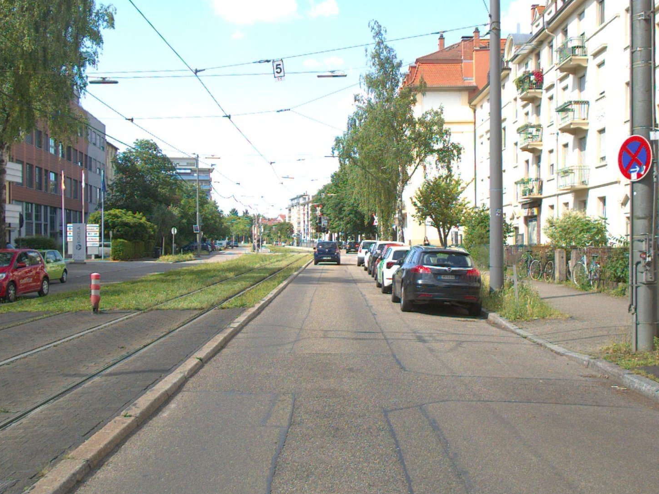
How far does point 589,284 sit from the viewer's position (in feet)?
67.7

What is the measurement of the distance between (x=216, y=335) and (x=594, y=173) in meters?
31.1

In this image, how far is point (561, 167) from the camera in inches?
1558

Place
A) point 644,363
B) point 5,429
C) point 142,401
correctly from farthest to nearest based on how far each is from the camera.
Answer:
point 644,363
point 142,401
point 5,429

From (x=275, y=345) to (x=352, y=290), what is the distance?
462 inches

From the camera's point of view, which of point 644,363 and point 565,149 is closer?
point 644,363

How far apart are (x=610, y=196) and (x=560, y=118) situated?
654cm

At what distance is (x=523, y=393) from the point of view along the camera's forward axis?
7.77 m

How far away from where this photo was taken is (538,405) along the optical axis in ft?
23.7

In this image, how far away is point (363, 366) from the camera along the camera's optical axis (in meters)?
9.22

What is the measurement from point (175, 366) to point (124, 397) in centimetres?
164

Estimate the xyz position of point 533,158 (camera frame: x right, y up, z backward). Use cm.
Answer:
(1369, 566, -4903)

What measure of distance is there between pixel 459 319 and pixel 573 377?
612 centimetres

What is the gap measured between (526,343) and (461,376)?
3514 mm

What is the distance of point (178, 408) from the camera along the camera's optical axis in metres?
6.89

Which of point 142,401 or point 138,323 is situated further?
point 138,323

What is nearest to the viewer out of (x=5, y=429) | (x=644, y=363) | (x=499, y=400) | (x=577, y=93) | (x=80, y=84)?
(x=5, y=429)

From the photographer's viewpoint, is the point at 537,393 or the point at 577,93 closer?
the point at 537,393

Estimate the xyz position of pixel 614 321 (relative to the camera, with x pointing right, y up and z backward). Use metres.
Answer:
(5.26, -1.31, -13.49)

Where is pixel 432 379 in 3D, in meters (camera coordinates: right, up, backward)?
(1.18, -1.45, -8.39)

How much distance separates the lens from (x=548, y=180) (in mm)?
45632

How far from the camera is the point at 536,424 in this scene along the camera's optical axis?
654cm

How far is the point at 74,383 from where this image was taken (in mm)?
7972
